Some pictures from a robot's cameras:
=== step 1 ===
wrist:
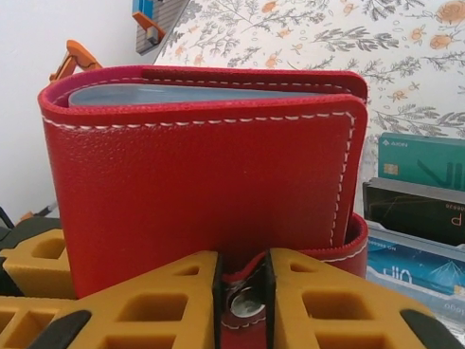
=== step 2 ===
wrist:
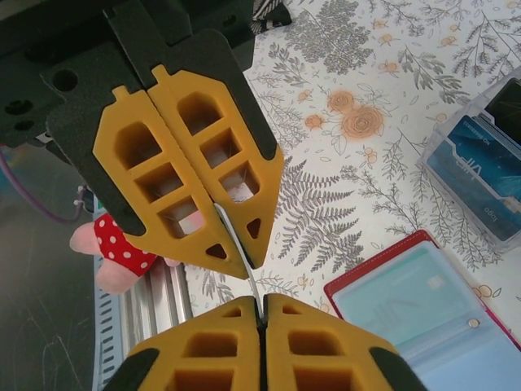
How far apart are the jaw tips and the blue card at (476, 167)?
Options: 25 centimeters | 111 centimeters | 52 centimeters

25 centimeters

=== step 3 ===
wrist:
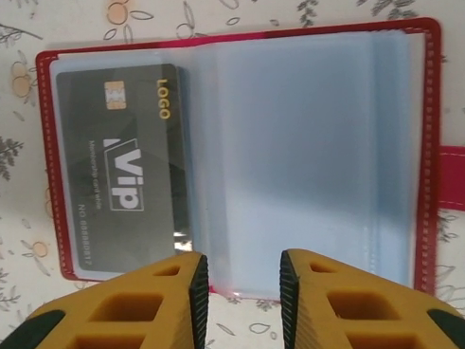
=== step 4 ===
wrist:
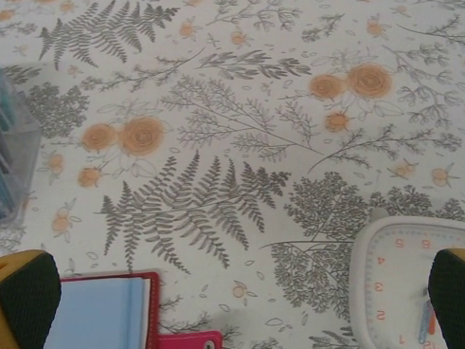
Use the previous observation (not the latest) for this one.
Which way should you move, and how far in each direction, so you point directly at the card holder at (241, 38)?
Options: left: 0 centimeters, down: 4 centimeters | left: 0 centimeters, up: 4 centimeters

left: 0 centimeters, up: 4 centimeters

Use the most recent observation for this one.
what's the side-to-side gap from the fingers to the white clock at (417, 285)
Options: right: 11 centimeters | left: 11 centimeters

right: 11 centimeters

